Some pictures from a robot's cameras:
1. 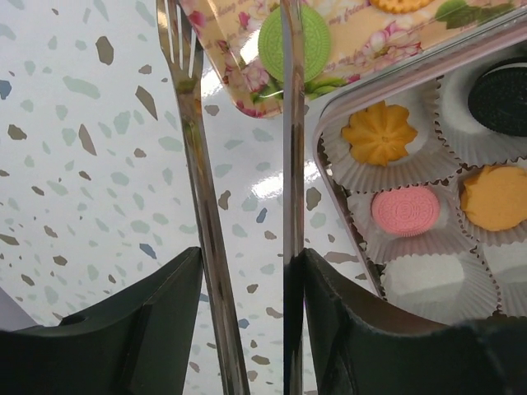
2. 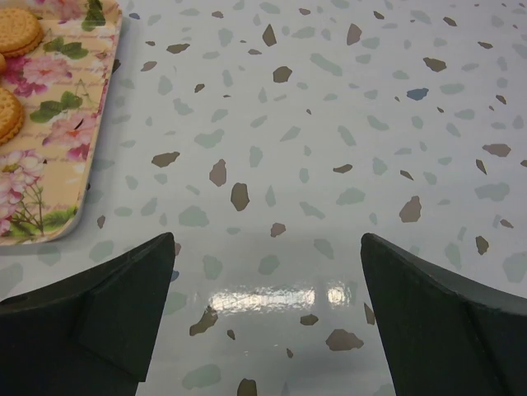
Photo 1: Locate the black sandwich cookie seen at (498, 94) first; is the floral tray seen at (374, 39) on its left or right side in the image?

Left.

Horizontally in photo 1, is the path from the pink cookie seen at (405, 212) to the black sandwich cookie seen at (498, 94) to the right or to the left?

Right.

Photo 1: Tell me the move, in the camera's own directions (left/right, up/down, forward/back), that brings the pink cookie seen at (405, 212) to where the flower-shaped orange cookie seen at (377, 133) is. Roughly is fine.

3 centimeters left, 5 centimeters up, 3 centimeters back.

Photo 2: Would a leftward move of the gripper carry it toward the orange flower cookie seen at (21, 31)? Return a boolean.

True

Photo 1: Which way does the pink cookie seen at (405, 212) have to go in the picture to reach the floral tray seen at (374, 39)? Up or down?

Up.

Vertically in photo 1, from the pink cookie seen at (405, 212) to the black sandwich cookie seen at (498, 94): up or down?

Up.

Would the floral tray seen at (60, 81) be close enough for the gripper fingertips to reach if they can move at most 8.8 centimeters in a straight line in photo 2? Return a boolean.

False

